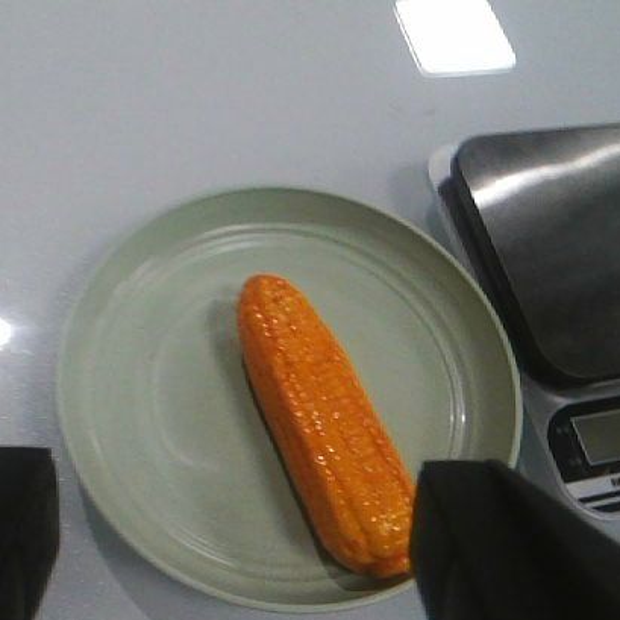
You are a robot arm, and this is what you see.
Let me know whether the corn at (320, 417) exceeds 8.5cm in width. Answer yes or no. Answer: no
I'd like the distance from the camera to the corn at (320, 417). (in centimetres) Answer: roughly 28.8cm
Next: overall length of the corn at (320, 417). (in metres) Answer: roughly 0.133m
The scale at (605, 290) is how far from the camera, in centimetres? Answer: roughly 34.3cm
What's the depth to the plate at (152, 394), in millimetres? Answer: roughly 322mm
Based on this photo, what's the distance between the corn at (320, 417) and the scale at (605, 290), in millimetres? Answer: roughly 156mm
